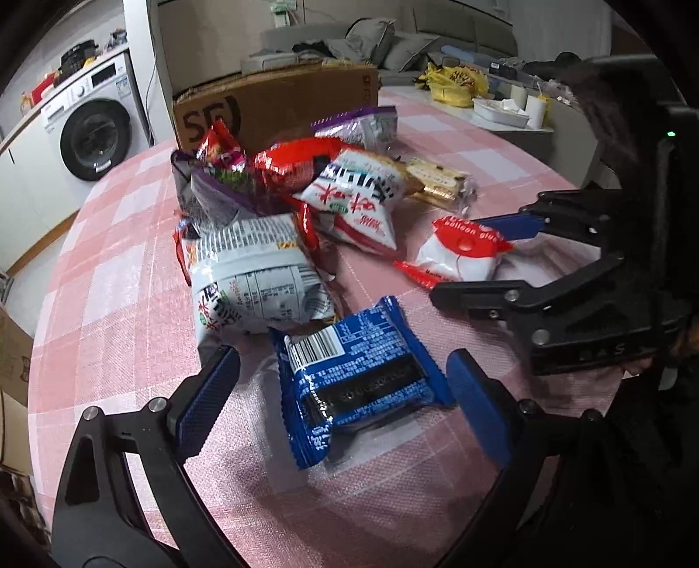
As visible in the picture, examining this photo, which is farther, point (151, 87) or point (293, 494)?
point (151, 87)

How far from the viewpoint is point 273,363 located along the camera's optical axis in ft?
0.611

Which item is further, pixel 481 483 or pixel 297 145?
pixel 297 145

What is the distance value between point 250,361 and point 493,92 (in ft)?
7.345

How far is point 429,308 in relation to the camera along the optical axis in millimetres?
213

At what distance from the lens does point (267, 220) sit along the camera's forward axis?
194mm

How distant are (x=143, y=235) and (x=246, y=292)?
0.840ft

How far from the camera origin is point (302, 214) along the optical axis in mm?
220

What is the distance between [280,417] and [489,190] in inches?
15.09

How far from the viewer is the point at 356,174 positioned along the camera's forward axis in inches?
8.60

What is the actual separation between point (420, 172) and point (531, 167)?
313 mm

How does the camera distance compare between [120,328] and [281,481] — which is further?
[120,328]

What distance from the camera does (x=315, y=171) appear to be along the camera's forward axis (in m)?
0.228

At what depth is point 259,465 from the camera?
13.8 cm

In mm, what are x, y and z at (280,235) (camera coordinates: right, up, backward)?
(-45, 29, -186)

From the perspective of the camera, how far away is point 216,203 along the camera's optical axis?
0.576 feet

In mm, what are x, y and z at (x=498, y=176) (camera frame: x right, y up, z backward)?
(255, 165, -374)

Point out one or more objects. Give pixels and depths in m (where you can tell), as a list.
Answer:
- brown cardboard box [279,105]
- pink checked table [113,306]: 0.217 m
- sofa [393,44]
- washing machine [96,130]
- blue packet [358,375]
